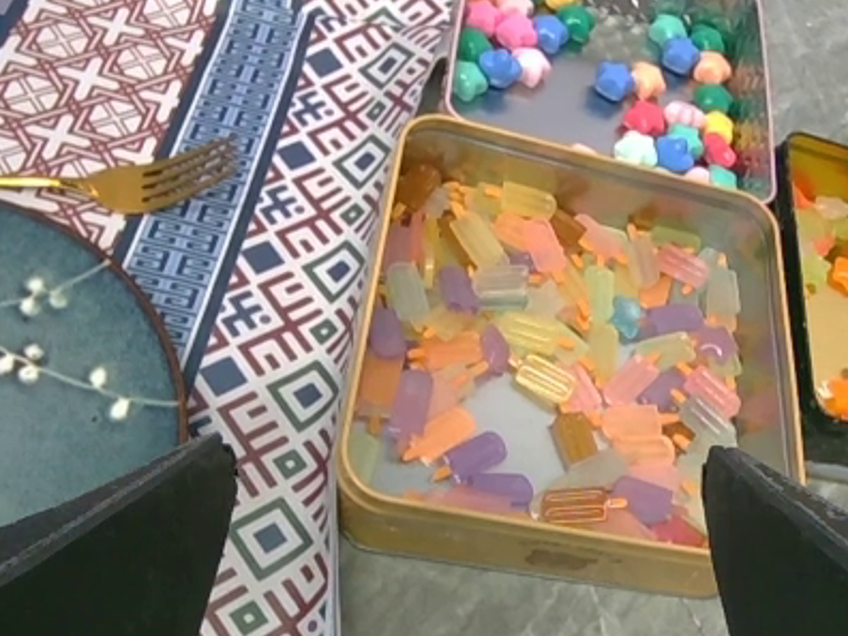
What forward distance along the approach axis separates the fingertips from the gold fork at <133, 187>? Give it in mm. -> 215
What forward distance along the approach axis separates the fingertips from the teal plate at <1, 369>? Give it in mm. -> 115
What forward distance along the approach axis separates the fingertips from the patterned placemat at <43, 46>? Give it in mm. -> 287
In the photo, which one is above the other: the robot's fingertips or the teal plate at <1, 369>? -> the teal plate at <1, 369>
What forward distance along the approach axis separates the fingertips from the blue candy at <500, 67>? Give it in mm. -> 326
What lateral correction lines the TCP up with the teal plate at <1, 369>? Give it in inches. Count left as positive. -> 7.3
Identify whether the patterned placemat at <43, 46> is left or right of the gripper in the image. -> left
